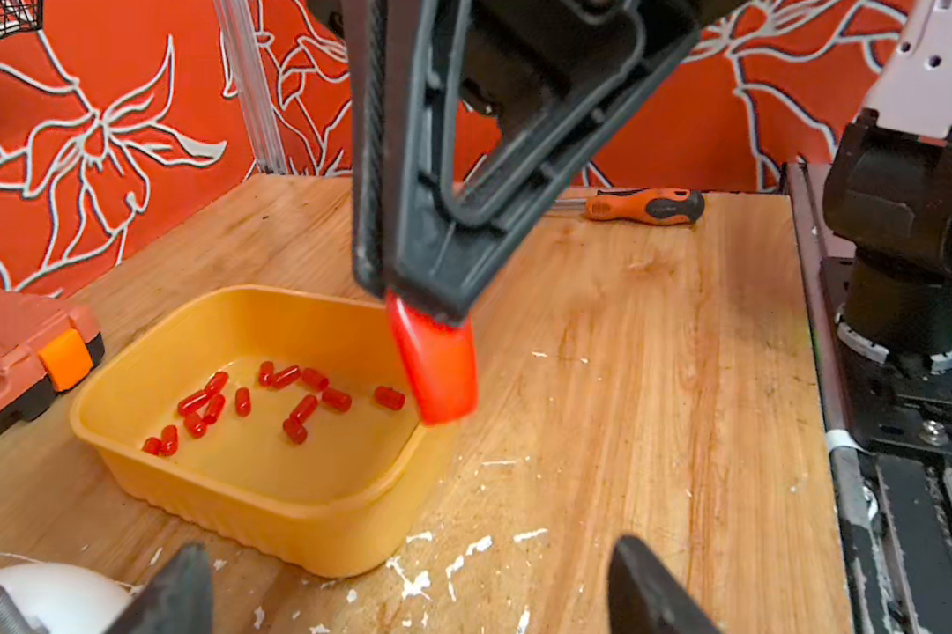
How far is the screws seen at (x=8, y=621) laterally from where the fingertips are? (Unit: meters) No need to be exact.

0.13 meters left

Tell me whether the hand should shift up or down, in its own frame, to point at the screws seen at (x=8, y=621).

down

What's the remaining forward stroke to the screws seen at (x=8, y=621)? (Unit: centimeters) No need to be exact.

6 centimeters

